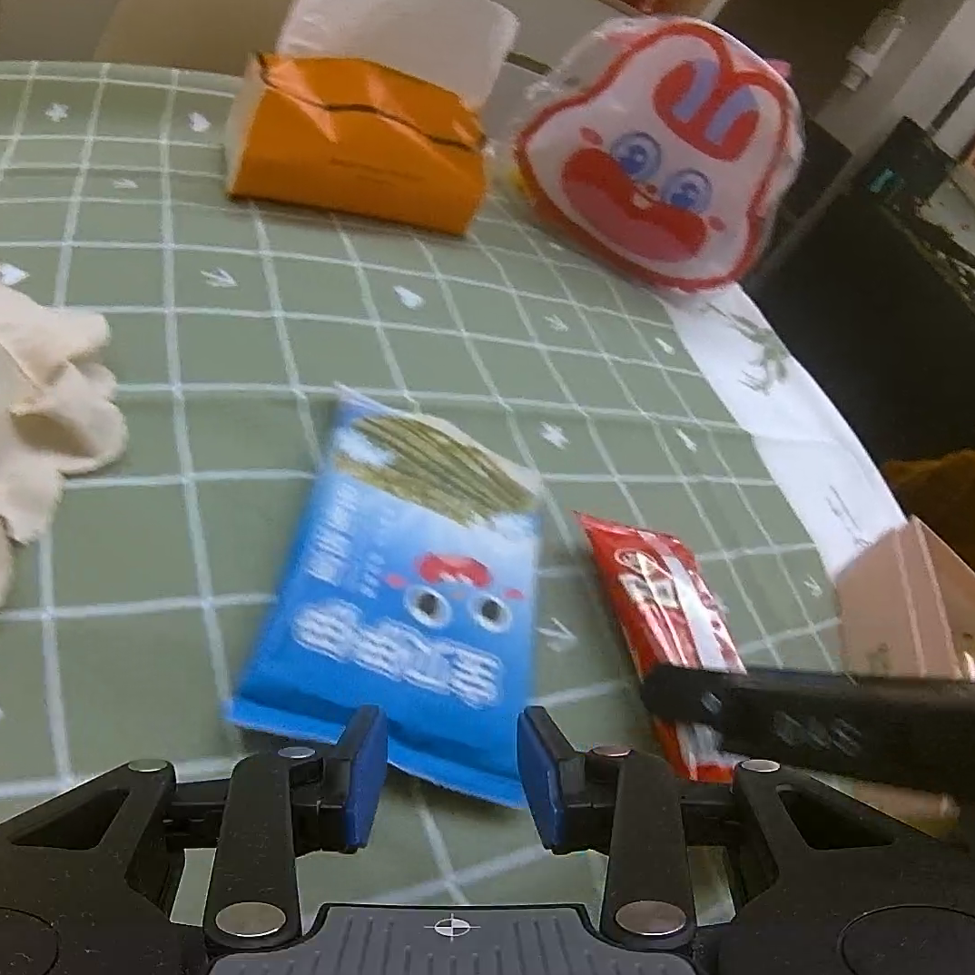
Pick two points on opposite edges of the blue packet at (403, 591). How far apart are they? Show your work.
Physical span: about 8.5 cm
Endpoints: (289, 557), (532, 629)
Span in pixels = sqrt((532 - 289)^2 + (629 - 557)^2) = 253 px
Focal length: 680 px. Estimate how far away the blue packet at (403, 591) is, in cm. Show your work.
Depth = focal length * physical span / span in pixels = 680 * 8.5 / 253 = 22.8 cm
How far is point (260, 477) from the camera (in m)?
0.234
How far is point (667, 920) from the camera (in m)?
0.060
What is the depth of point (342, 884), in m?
0.169
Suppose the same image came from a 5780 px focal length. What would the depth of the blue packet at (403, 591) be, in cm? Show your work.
Depth = focal length * physical span / span in pixels = 5780 * 8.5 / 253 = 194.2 cm
